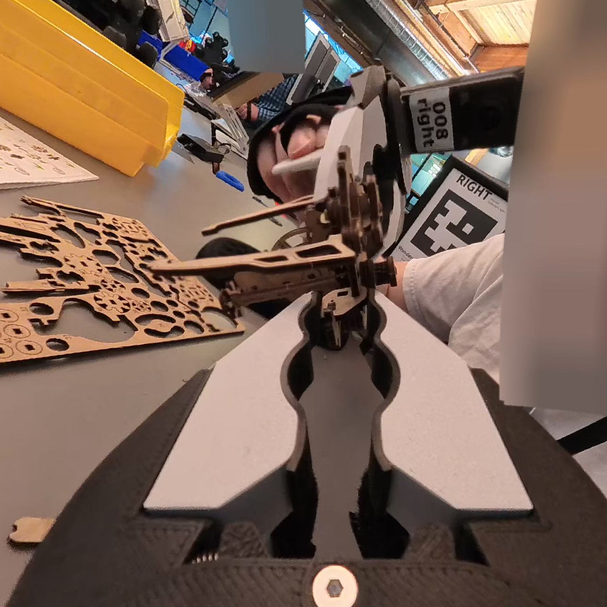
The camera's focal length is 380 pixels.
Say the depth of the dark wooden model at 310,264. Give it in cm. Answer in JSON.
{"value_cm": 12.8}
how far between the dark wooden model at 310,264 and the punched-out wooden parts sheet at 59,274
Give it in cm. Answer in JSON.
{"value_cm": 21.3}
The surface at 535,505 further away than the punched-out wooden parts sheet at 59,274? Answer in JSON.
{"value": false}
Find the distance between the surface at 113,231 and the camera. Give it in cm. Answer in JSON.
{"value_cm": 35.5}
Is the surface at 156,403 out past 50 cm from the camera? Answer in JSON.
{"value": false}
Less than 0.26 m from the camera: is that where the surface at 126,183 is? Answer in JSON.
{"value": false}
